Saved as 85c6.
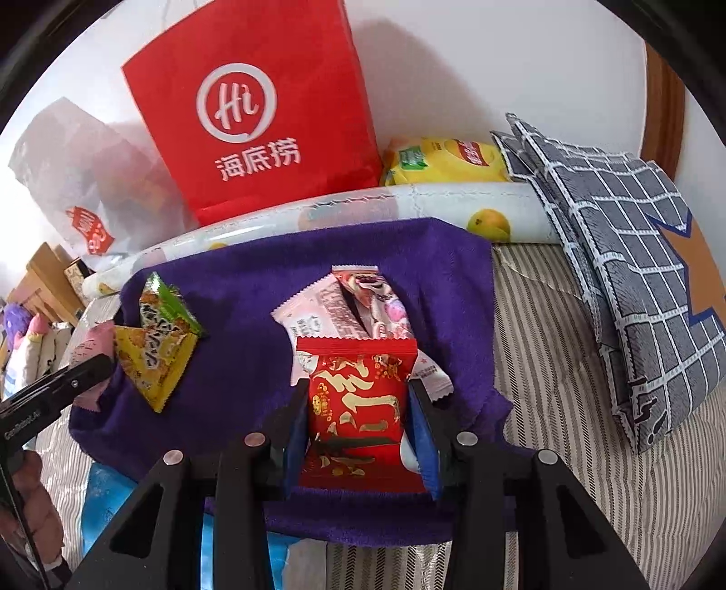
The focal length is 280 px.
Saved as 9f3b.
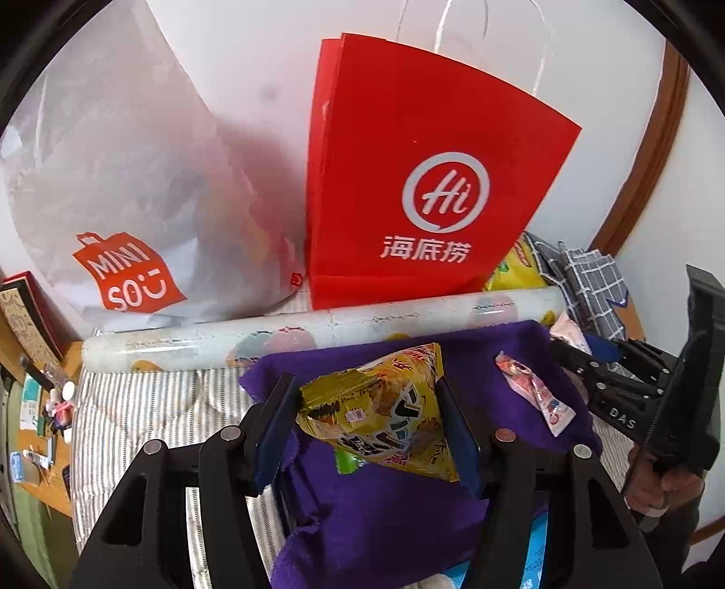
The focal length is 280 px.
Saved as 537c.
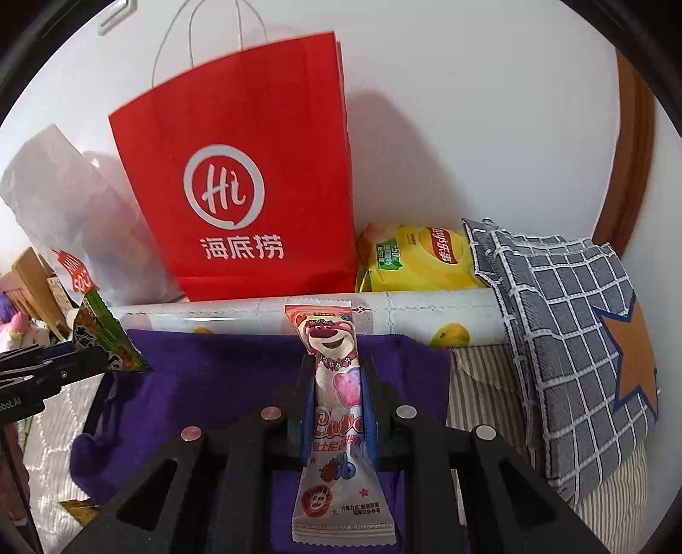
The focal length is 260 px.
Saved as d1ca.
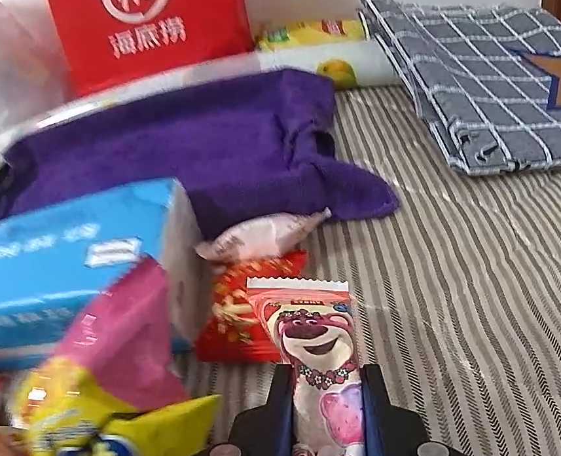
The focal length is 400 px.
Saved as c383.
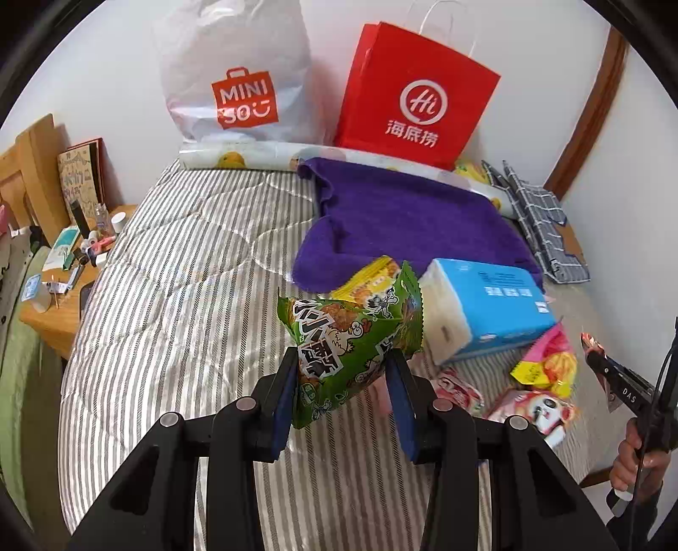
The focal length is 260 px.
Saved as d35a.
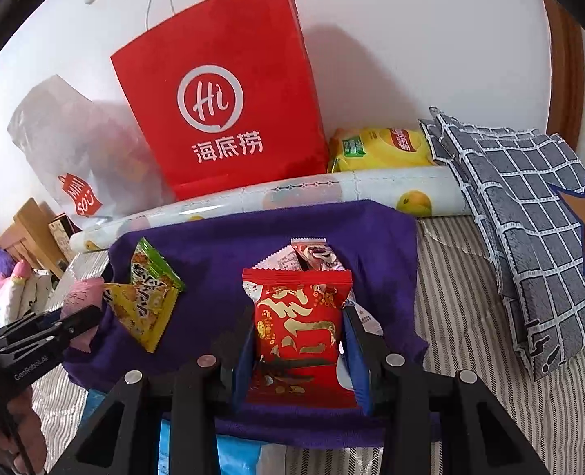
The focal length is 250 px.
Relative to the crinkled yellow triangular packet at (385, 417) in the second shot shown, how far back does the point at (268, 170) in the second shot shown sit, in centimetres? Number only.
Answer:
18.6
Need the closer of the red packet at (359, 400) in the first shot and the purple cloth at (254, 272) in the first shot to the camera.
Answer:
red packet
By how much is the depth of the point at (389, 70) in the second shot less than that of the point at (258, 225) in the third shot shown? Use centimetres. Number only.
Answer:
9.4
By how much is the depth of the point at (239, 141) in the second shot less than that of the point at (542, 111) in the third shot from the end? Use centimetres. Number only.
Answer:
5.8
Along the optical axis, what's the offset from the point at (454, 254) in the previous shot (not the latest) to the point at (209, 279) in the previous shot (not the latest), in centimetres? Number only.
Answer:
-10.8
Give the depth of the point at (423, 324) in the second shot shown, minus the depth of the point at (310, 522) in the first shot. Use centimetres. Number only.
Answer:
17.8
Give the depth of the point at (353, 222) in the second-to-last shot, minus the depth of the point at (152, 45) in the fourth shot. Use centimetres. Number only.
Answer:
-11.3
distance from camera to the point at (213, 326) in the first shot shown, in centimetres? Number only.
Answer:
21.8
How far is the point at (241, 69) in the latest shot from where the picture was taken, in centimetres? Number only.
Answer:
21.1
